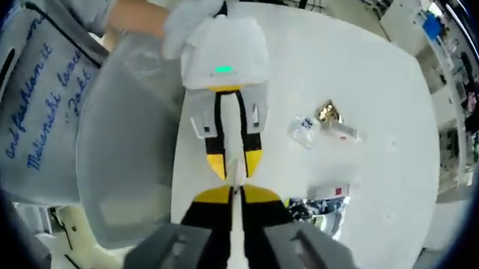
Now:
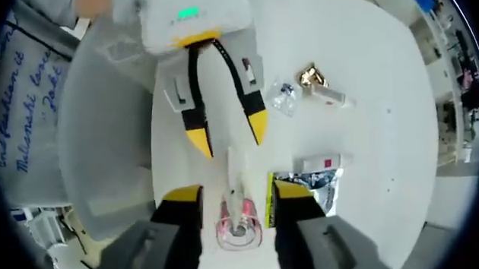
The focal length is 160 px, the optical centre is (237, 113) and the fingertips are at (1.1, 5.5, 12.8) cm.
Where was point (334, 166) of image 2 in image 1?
[344, 194]
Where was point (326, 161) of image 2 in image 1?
[337, 189]
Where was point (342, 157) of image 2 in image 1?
[350, 186]
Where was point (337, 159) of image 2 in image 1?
[346, 188]
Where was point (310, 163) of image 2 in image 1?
[322, 191]
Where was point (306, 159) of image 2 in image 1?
[319, 188]
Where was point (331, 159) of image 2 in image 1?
[341, 187]
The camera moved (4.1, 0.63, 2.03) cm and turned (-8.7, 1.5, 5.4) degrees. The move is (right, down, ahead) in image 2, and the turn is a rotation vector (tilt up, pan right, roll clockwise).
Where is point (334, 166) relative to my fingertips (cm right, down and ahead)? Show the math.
In image 1: (344, 194)
Lens distortion: too large to triangulate
Depth by eye ≈ 24.5 cm
Right of the camera ≈ 17.9 cm
Down from the camera ≈ 9.7 cm
Offset = (right, down, depth) − fingertips = (17.9, 9.7, 24.5) − (1.1, 5.5, 12.8) = (16.8, 4.2, 11.7) cm
Between the fingers? no
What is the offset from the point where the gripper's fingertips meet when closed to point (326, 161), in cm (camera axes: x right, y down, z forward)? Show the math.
In image 1: (337, 189)
Lens distortion: too large to triangulate
Depth by eye ≈ 24.7 cm
Right of the camera ≈ 16.0 cm
Down from the camera ≈ 8.6 cm
Offset = (right, down, depth) − fingertips = (16.0, 8.6, 24.7) − (1.1, 5.5, 12.8) = (14.9, 3.1, 11.9) cm
Between the fingers? no
